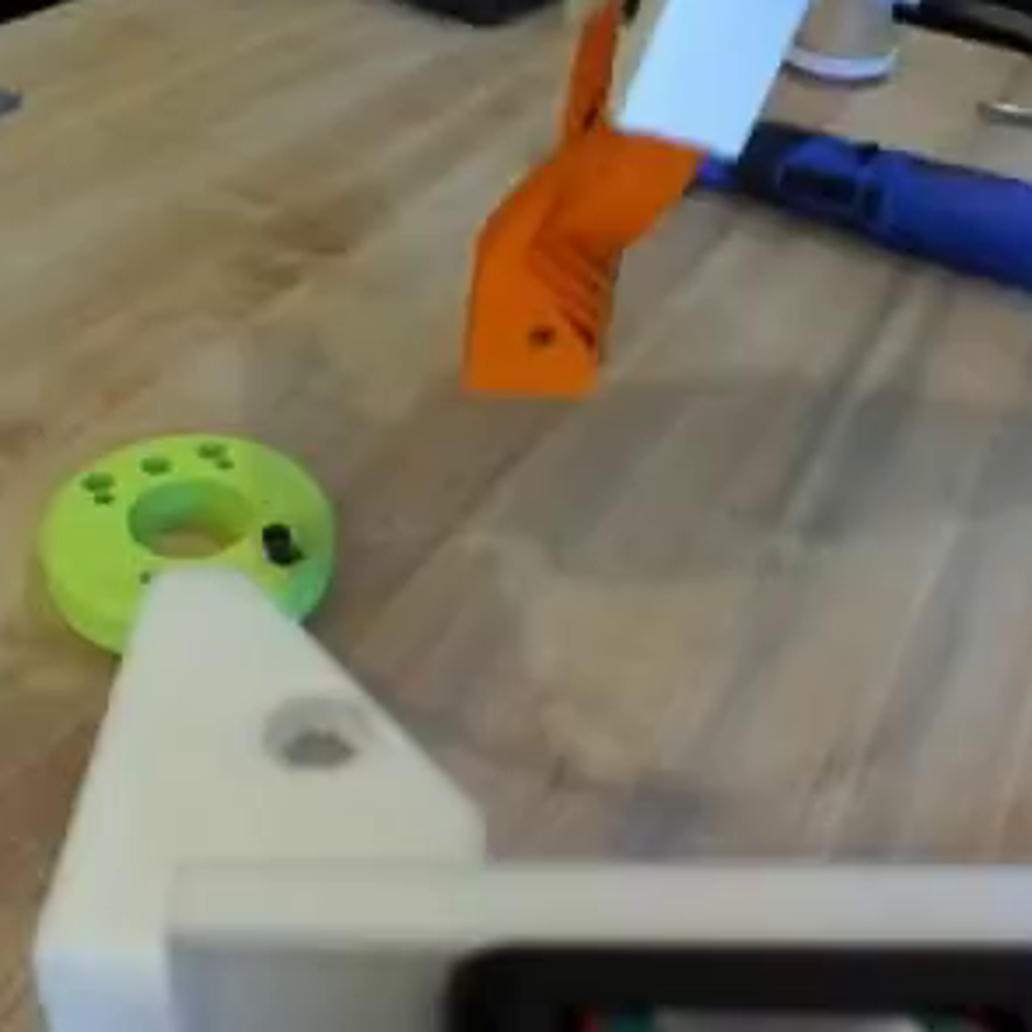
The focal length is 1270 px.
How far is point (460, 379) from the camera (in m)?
0.50
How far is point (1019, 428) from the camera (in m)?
0.51
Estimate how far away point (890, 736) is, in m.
0.37
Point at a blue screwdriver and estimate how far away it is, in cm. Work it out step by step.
Location: (928, 208)
Edges: (895, 254), (920, 156)
Size in the image = √((920 - 895)² + (254 - 156)²) = 101 px
Physical size ≈ 4.7 cm
Depth = focal length × physical size / size in the image = 1270 × 4.7 / 101 = 59.1 cm
